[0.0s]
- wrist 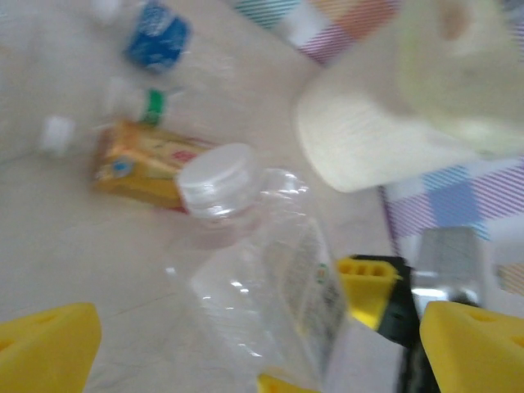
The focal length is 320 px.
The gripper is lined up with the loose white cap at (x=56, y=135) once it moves 15.0 cm left and 1.0 cm up.
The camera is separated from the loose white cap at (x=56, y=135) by 23.6 cm.
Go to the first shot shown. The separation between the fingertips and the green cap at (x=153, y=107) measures 26.1 cm.
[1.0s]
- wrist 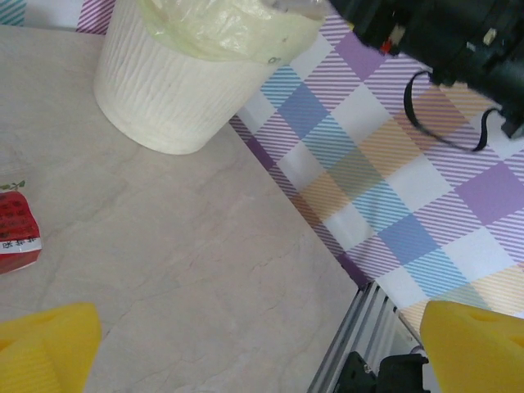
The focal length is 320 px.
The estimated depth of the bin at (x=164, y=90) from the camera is 43.7 cm.
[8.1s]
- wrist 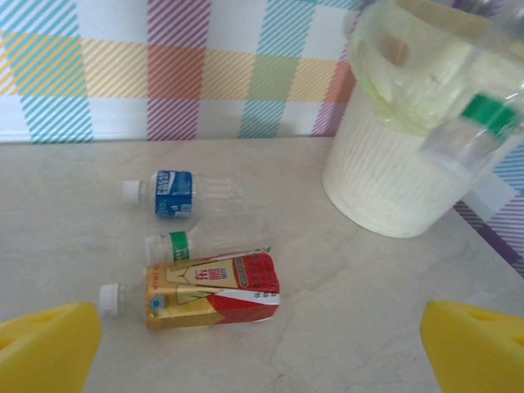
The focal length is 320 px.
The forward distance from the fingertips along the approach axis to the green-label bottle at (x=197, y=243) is 24.8 cm.
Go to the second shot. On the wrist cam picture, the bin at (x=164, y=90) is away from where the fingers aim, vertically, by 1.2 cm up.
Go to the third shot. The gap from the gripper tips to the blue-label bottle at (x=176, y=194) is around 34.2 cm.
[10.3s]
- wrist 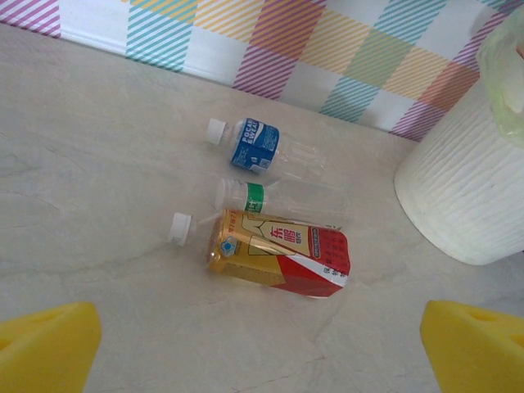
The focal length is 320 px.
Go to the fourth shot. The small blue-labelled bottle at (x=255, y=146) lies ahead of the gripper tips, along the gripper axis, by 31.6 cm.
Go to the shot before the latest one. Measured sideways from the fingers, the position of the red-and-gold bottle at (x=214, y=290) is 4.3 cm left.
